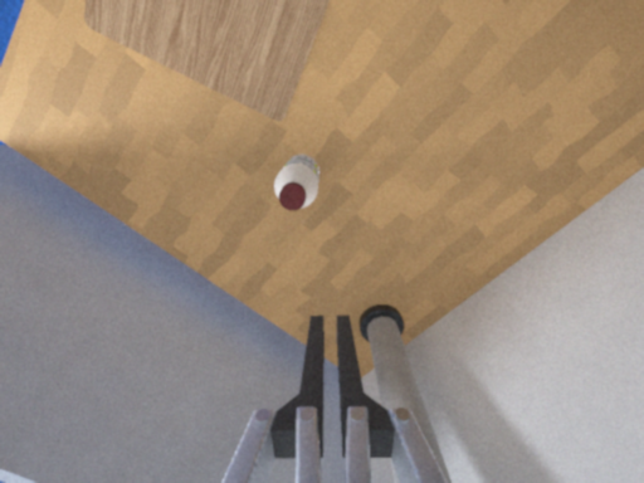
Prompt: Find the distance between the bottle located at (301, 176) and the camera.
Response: 33.2cm

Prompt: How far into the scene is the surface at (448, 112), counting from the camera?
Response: 42.2cm

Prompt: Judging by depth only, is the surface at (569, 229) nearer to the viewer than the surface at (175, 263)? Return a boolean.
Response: true

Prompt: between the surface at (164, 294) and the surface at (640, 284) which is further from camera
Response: the surface at (164, 294)

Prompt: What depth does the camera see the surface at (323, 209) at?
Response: 48.5cm

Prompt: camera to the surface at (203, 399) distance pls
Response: 43.2cm

